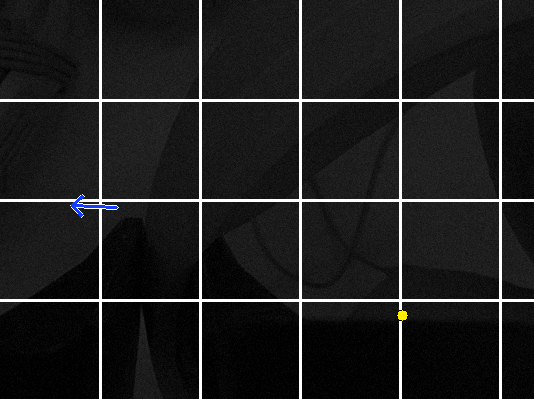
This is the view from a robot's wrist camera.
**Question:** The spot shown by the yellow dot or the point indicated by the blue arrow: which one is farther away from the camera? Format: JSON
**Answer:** {"estimate": "point indicated by the blue arrow"}

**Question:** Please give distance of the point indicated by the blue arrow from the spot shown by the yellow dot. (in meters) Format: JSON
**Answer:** {"estimate_m": 0.217}

